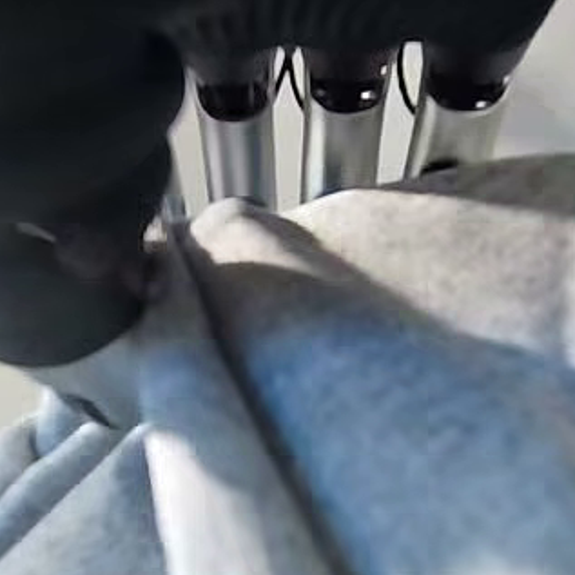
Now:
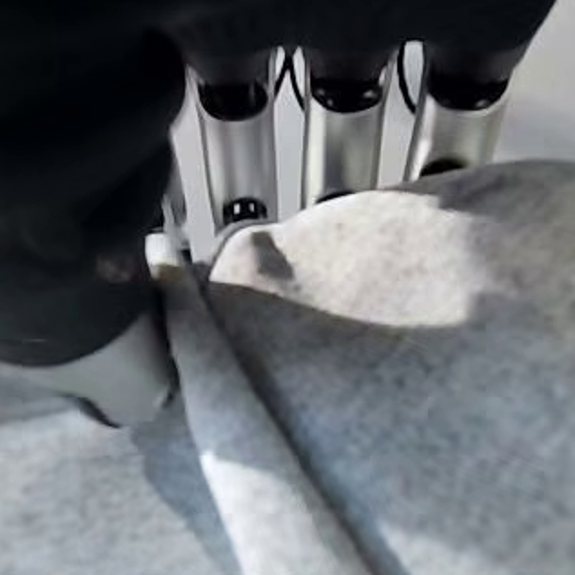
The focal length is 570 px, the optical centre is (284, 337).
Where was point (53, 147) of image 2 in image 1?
on the gripper
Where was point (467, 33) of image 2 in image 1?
on the gripper
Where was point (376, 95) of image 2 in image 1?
on the gripper
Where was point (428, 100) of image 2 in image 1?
on the gripper
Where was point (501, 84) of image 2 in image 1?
on the gripper
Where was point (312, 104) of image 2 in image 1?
on the gripper
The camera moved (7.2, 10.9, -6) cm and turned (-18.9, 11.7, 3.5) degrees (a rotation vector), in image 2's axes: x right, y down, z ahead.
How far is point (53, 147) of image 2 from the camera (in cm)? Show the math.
Match in image 1: it moves with the camera, so can't triangulate
Depth by eye ≈ 5.5 cm
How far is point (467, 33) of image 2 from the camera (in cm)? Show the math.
Match in image 1: it moves with the camera, so can't triangulate
Depth by eye ≈ 7.7 cm
